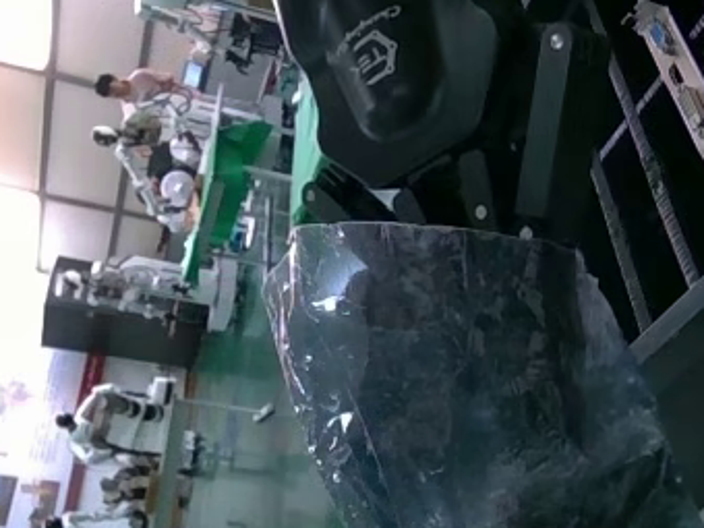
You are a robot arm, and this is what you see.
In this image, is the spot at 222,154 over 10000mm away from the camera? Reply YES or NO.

NO

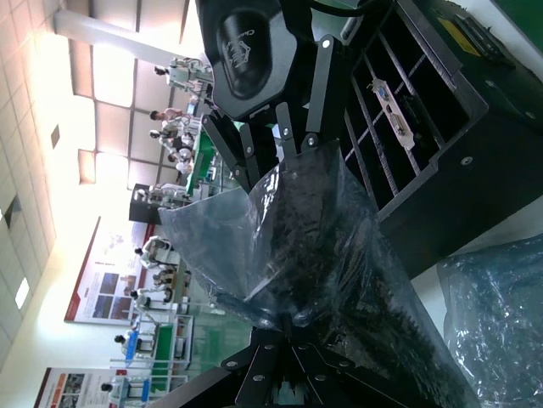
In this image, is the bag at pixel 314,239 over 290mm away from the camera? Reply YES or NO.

NO

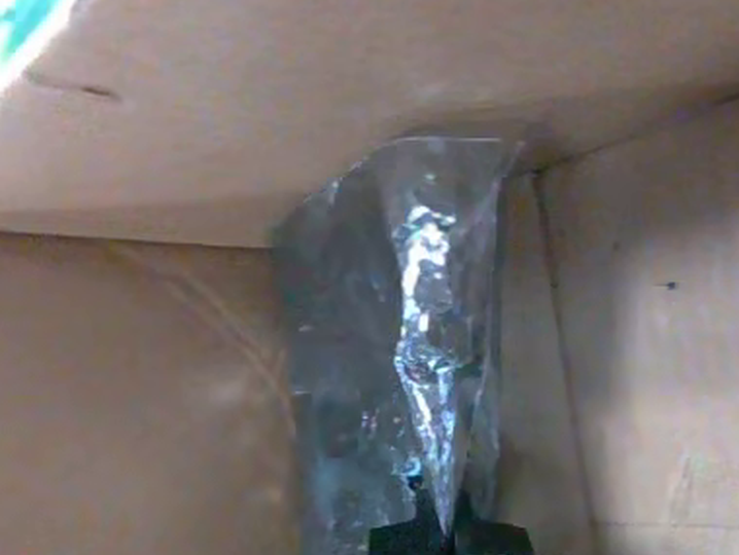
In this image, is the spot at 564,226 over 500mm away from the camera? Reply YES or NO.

NO

